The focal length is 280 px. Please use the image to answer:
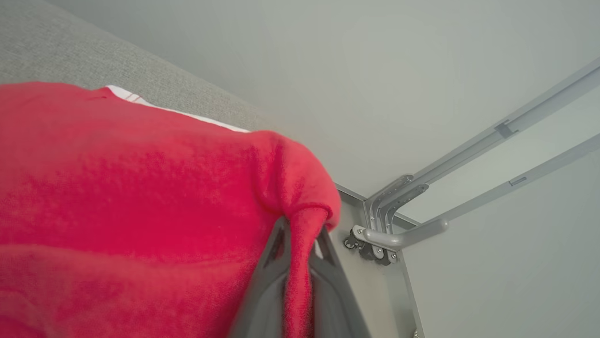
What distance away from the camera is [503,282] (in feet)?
1.893

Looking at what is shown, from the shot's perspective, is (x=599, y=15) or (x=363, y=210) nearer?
(x=599, y=15)

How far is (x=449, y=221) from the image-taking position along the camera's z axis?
29.38 inches

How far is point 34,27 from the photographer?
8.49 inches

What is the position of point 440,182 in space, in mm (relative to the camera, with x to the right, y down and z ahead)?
(413, 40, 845)

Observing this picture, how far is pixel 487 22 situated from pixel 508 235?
1.429 feet

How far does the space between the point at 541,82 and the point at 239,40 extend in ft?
2.080

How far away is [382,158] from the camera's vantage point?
2.583ft

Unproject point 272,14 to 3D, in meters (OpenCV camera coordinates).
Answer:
(-0.049, -0.267, 0.519)

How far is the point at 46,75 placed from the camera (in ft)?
0.639

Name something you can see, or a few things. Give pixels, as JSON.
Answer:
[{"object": "red garment", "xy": [98, 209]}]

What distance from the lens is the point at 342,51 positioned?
0.572m

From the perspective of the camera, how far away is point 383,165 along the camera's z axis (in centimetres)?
80.9

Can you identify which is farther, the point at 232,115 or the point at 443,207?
the point at 443,207

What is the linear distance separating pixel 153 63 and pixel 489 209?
29.31 inches

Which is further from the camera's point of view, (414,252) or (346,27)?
(414,252)

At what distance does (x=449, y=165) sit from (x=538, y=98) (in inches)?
9.51

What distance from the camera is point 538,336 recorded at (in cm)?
48.7
